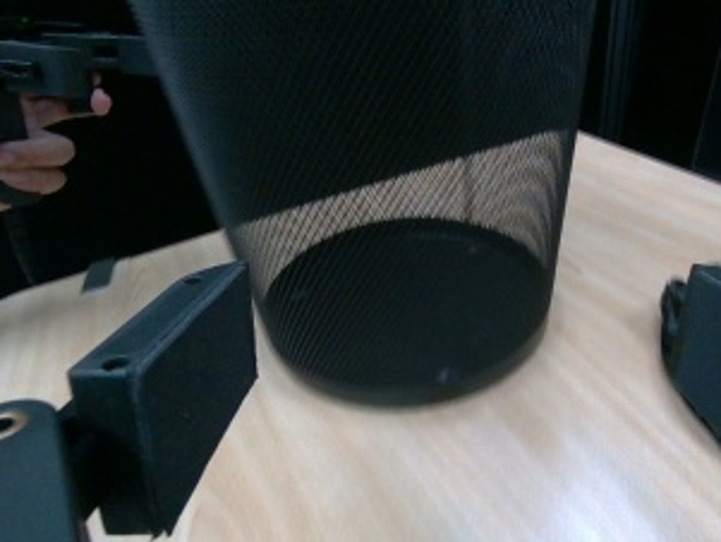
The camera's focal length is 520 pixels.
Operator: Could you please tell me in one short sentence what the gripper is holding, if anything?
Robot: The gripper isn't holding anything.
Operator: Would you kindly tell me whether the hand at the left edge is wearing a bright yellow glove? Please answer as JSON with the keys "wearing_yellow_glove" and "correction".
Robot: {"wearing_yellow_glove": false, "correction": "The hand at the left edge is bare."}
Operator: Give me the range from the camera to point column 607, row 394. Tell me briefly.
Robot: Somewhere near 27.1 cm.
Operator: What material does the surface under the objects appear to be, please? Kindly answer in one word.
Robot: Wood
